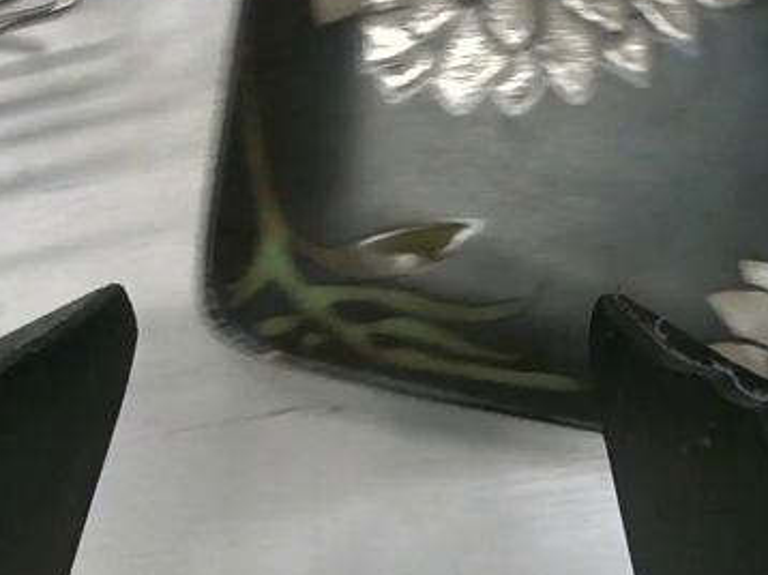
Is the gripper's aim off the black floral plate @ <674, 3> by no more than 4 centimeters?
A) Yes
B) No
B

